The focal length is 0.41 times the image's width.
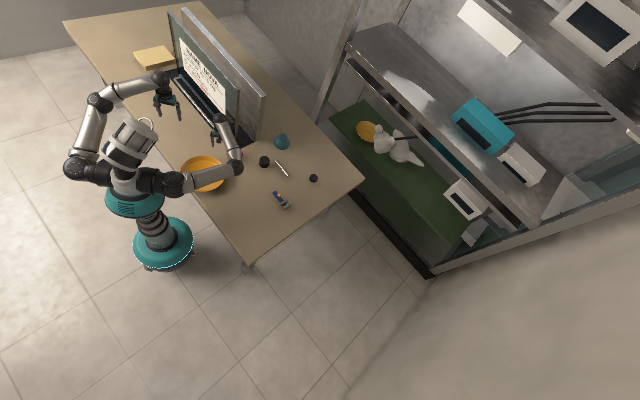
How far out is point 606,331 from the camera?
100.8cm

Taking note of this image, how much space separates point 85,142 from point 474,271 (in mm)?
2624

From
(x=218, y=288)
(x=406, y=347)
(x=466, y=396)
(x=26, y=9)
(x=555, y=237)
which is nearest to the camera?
(x=466, y=396)

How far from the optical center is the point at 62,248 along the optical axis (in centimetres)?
199.2

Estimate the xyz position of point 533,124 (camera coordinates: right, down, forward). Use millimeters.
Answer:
(1559, -551, 2022)

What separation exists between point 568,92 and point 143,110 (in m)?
2.779

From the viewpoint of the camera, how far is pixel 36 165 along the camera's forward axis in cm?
219.1

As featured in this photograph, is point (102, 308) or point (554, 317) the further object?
point (102, 308)

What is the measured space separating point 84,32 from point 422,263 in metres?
3.275

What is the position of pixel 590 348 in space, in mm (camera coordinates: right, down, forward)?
(976, 536, 999)

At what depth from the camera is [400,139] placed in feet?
7.795

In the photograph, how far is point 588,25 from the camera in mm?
1399

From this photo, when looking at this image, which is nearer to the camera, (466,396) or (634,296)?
(634,296)

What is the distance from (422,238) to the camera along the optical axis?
8.897ft

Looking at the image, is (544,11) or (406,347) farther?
(406,347)

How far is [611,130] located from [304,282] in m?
2.366

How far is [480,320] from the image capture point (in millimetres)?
1633

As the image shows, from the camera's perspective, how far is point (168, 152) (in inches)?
68.51

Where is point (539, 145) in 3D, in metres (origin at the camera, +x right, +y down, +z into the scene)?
(1.635, -0.406, 2.062)

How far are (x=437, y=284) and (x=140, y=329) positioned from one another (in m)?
2.455

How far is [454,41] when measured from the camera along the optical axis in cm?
211.4

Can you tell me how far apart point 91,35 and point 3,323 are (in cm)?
199.0

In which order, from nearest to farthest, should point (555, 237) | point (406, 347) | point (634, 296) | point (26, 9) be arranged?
1. point (634, 296)
2. point (555, 237)
3. point (406, 347)
4. point (26, 9)
